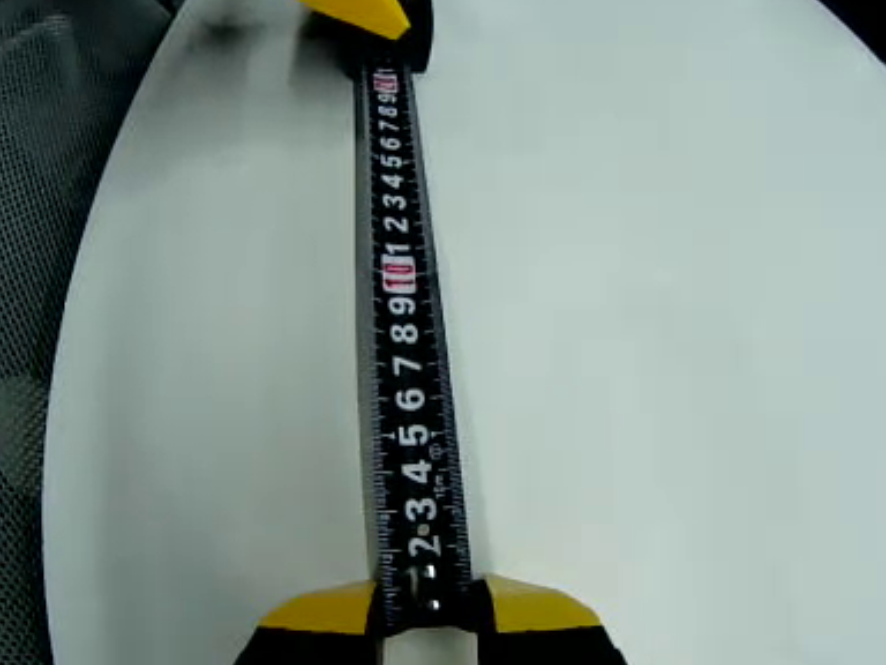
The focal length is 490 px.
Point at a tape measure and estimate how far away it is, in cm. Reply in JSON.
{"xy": [414, 476], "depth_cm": 12.4}
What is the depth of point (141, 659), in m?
0.12
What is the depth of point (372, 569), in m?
0.12
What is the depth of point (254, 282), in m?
0.16
